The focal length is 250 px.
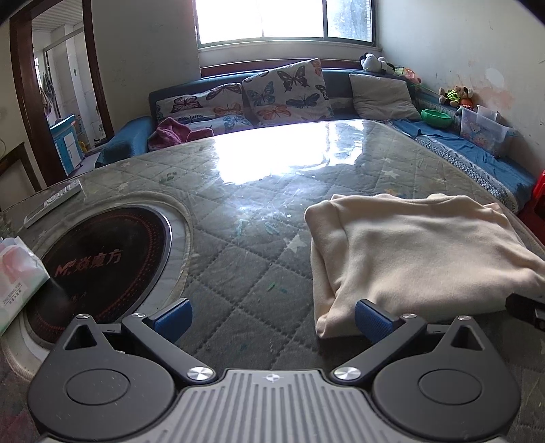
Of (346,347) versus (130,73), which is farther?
(130,73)

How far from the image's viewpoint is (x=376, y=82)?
1.707m

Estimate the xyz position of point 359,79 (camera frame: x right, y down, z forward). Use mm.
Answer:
(704, -1326, 1710)

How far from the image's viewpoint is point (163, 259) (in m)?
0.254

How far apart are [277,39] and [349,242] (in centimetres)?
280.0

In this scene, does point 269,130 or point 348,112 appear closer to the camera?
point 269,130

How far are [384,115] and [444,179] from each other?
1735mm

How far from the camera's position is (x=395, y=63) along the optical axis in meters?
2.101

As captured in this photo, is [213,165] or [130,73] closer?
[213,165]

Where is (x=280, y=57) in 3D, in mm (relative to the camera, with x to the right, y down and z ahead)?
(67, -1881, 2122)

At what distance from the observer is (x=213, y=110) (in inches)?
60.20

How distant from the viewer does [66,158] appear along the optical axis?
2.110 meters

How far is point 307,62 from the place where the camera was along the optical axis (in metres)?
1.542

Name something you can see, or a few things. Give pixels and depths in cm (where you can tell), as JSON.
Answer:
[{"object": "tissue pack", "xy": [17, 273]}, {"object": "remote", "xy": [55, 204]}, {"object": "table", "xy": [245, 191], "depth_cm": 33.7}, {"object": "round dark cooktop", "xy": [102, 259], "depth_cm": 25.8}, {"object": "cream garment", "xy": [416, 252], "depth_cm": 20.1}]

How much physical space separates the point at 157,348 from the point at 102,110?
2.172 meters

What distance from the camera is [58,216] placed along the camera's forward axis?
0.344 meters

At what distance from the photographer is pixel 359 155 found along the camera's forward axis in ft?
1.352

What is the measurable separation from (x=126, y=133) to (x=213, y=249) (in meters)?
1.354
